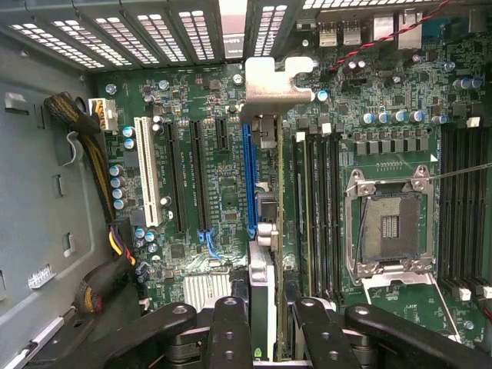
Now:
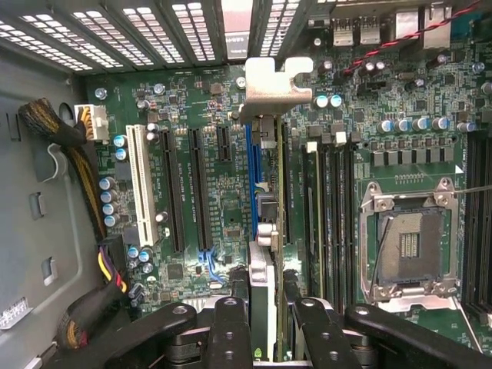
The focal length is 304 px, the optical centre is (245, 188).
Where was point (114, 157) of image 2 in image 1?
[123, 147]
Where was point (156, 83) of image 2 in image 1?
[161, 80]
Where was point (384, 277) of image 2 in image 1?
[367, 256]
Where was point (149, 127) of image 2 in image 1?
[155, 120]
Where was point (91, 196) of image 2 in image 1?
[102, 181]
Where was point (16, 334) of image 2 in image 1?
[43, 293]
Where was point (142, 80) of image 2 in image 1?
[148, 77]
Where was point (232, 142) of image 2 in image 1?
[229, 133]
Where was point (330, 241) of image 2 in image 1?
[318, 223]
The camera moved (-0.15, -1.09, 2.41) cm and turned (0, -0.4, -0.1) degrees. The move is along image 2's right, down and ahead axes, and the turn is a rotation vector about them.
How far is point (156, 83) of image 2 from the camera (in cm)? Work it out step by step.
In image 1: (161, 80)
Lens distortion: small
With the camera's turn undone = (161, 80) rotated by (0, 0.4, 0.1) degrees = (163, 80)
Shift in x = 163 − 156 = 7 px, too small to triangulate
Depth ≈ 21.3 cm
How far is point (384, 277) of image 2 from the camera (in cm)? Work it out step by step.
In image 1: (367, 256)
Lens distortion: small
With the camera's turn undone = (367, 256) rotated by (0, 0.4, 0.1) degrees = (369, 256)
Shift in y = 256 − 277 = -21 px
Pixels from centre = 256 − 188 = 68 px
Depth = (focal length × move down − pixels from centre × move ahead) / shift = (304 × (-1.09) − 68 × 2.41) / (-21) = (-331.36 − 163.88) / (-21) = -495.24 / (-21) = 23.6 cm
